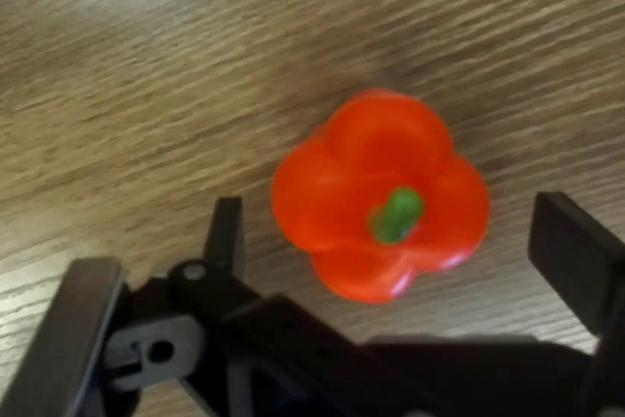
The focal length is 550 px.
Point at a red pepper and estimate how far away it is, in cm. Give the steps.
Position in the image: (380, 199)
Edge pixels: (322, 126), (438, 270)
Size in the image = sqrt((438 - 322)^2 + (270 - 126)^2) = 185 px
Real size: about 4.9 cm
Distance from the camera = focal length * real size / size in the image = 550 * 4.9 / 185 = 14.6 cm
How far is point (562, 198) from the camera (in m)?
0.154
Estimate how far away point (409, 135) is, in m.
0.135
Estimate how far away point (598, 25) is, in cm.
15.9
